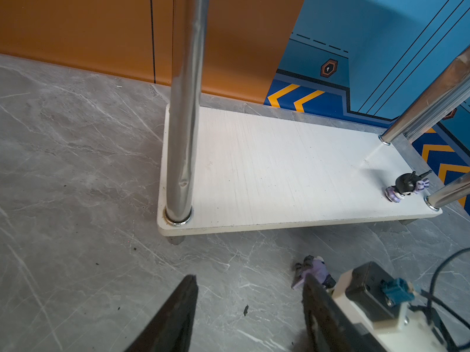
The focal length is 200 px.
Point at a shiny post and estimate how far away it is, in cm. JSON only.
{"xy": [181, 189], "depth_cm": 16.5}
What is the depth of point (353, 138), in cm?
43.0
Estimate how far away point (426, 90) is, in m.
0.39
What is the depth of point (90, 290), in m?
0.21
